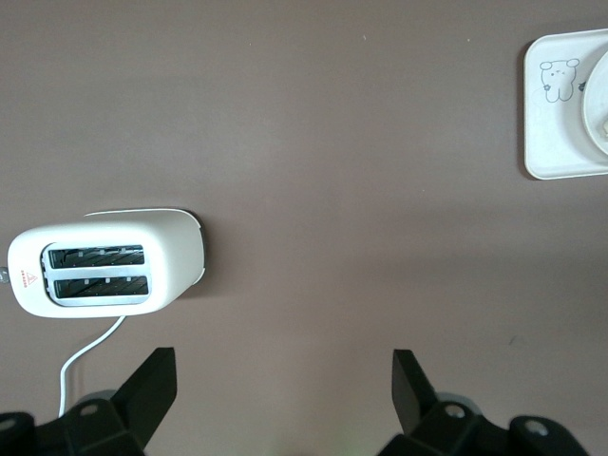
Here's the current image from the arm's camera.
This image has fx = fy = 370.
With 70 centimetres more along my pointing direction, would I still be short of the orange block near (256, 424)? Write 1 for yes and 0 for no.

The camera can't see the orange block from here.

